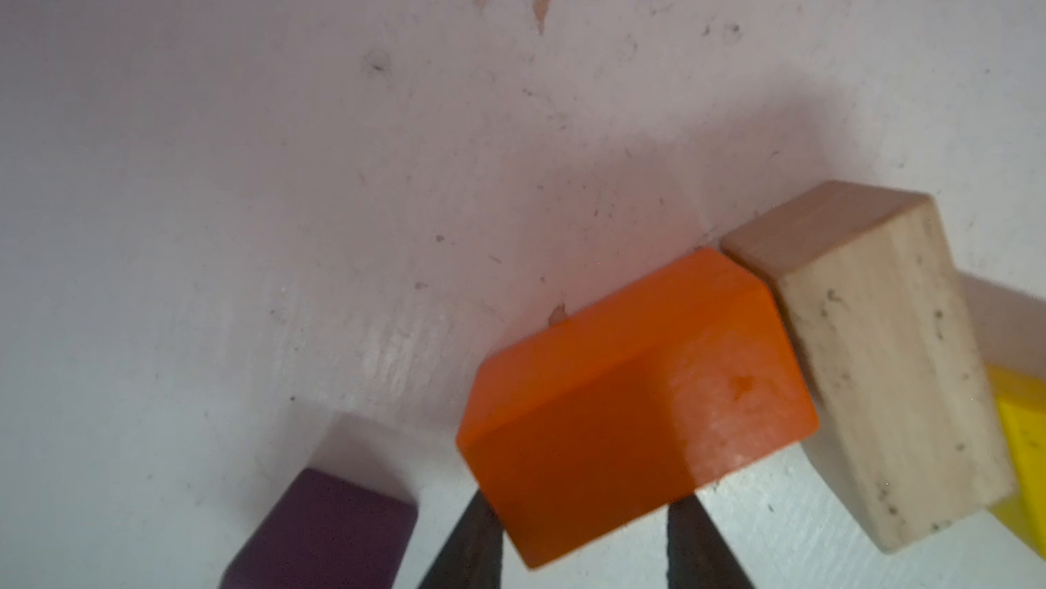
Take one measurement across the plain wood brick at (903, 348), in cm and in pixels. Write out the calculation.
Real size ≈ 2.9 cm
Edge pixels: (812, 388), (970, 320)
Size in the image = √((970 - 812)² + (388 - 320)²) = 172 px
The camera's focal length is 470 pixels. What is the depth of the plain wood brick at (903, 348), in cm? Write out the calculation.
Distance from the camera = focal length · real size / size in the image = 470 · 2.9 / 172 = 7.9 cm
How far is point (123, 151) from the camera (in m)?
0.10
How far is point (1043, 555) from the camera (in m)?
0.09
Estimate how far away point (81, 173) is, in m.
0.10
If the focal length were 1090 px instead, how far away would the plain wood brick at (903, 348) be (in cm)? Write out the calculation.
Distance from the camera = focal length · real size / size in the image = 1090 · 2.9 / 172 = 18.4 cm
